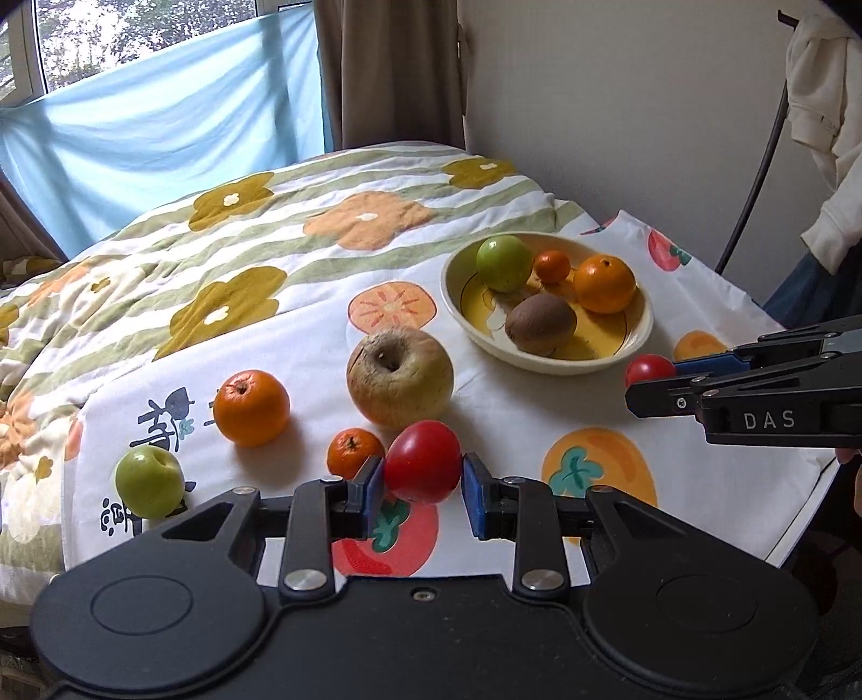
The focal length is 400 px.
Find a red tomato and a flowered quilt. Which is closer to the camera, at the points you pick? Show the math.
Red tomato: pixel (423, 460), depth ~ 13.9 cm
Flowered quilt: pixel (220, 261), depth ~ 79.1 cm
Depths: 13.9 < 79.1
Answer: red tomato
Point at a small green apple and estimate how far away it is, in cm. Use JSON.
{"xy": [148, 480], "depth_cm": 21.6}
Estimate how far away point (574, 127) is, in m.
0.934
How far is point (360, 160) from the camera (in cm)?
108.8
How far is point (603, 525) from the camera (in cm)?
8.0
